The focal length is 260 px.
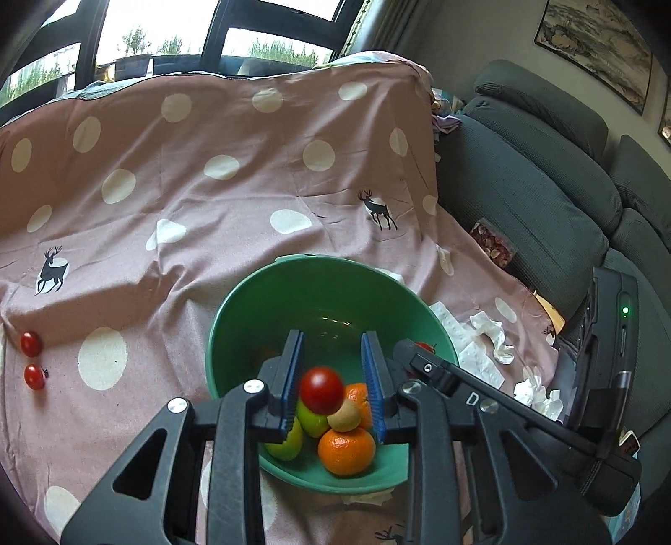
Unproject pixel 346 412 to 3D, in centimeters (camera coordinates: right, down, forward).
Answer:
(0.8, 10.3, 17.2)

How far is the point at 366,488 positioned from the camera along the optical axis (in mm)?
112

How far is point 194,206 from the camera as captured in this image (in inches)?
13.48

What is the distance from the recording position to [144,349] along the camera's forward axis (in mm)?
191

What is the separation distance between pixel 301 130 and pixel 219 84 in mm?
218

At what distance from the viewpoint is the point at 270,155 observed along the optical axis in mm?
455

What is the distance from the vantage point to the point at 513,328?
417mm

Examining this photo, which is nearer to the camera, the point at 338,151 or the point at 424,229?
the point at 338,151

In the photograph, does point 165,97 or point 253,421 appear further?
point 165,97

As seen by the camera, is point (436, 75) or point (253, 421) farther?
point (436, 75)

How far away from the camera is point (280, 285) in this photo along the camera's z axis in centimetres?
23.1

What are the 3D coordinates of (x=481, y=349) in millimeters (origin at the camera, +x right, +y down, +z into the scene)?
(223, 117, 340)

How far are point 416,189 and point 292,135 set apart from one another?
0.30 m

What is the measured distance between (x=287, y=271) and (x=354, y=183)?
1.087 ft

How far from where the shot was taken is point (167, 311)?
20.1 cm

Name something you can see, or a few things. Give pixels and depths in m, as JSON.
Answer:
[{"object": "bowl", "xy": [251, 293], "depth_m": 0.205}]

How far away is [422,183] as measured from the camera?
0.57 metres

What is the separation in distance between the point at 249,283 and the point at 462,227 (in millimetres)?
555
